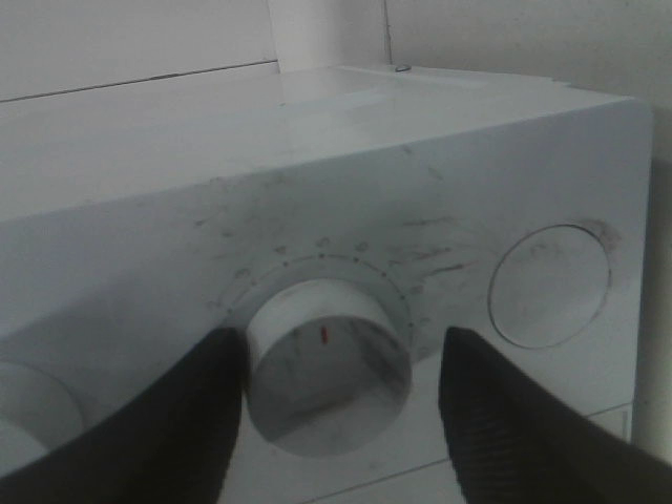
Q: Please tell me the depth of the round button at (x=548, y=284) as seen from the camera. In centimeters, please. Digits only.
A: 14
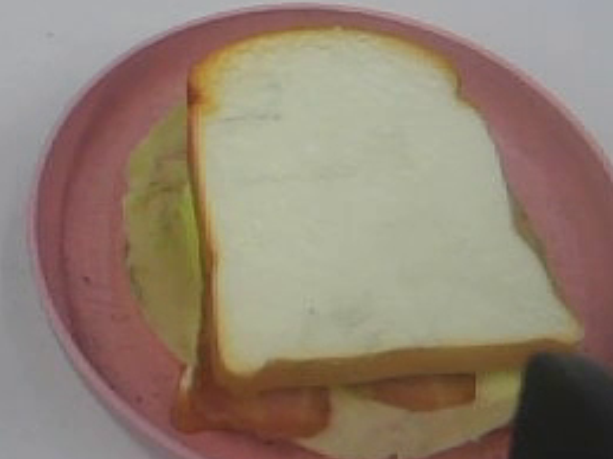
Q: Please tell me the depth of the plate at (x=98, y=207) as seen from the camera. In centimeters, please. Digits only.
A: 43
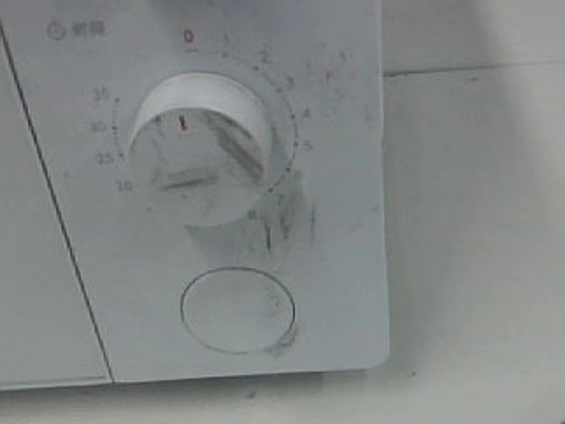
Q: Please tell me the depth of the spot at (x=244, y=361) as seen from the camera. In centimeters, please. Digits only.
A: 28
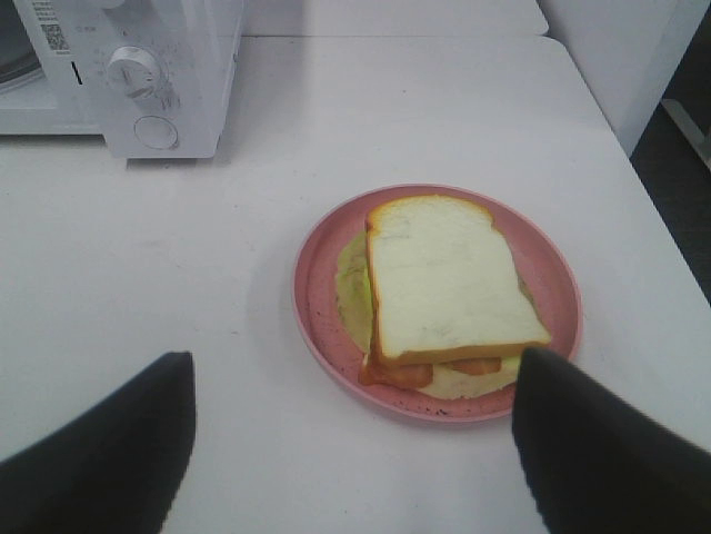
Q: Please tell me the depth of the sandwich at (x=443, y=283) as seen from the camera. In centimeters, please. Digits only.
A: 38
